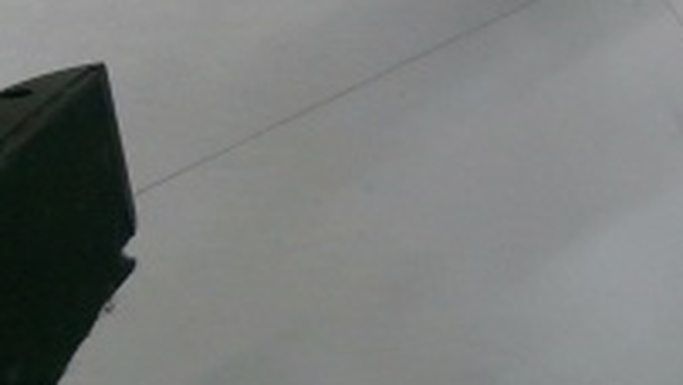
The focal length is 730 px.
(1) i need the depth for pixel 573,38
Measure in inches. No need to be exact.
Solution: 7 in.
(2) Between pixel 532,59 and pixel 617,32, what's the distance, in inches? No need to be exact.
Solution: 1 in.
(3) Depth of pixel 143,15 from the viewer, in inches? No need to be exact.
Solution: 7 in.
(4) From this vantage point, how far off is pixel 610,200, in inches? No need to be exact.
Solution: 7 in.
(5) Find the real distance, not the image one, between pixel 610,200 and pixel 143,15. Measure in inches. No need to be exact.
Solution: 5 in.
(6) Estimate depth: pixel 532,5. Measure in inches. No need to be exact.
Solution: 7 in.
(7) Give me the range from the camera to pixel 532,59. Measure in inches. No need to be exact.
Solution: 7 in.
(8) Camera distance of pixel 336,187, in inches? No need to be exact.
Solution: 7 in.
